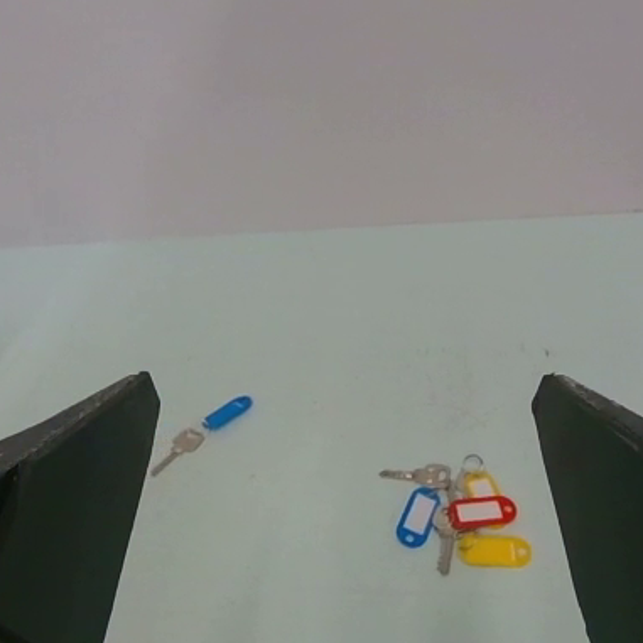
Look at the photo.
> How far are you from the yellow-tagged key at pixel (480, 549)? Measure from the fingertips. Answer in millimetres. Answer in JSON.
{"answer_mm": 339}
